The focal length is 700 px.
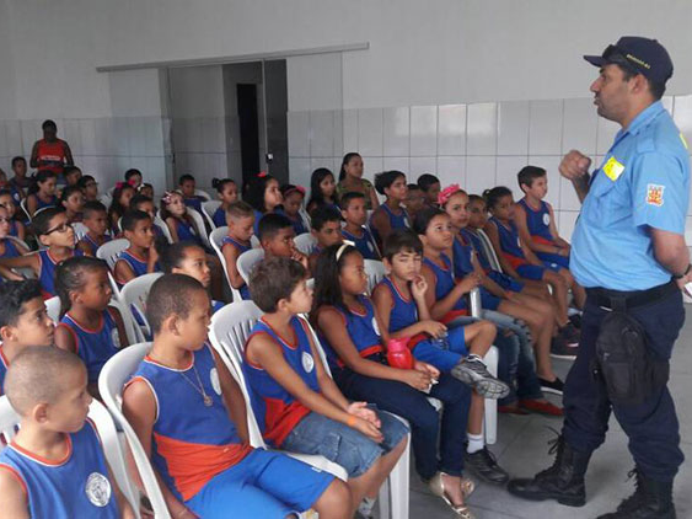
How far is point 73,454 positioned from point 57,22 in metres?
7.43

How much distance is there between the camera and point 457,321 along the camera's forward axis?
10.6ft

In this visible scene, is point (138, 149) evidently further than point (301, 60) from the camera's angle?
Yes

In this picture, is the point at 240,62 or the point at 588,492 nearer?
the point at 588,492

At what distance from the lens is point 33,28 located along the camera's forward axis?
25.9 ft

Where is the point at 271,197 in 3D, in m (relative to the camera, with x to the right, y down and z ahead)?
(-0.51, -0.42, 4.72)

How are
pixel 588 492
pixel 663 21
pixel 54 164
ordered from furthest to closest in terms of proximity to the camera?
pixel 54 164 → pixel 663 21 → pixel 588 492

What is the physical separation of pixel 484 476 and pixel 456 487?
273 mm

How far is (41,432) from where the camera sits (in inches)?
59.8

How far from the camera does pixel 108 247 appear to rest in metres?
3.78

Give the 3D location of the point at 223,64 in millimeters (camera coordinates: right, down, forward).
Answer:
(-1326, -2101, 7529)

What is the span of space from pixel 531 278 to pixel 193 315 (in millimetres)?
2825

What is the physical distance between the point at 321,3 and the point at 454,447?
4.86 m

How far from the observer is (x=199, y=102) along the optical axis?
25.8 ft

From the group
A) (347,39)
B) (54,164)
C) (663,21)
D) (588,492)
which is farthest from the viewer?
(54,164)

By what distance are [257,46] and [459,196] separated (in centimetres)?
360

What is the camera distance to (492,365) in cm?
309

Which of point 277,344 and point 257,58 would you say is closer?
point 277,344

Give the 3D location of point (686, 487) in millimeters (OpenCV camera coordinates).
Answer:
(1289, 865, 2736)

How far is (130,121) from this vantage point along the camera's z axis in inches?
305

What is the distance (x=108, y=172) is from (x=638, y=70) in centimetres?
693

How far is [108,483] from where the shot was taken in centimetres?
164

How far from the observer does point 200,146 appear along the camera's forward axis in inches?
313
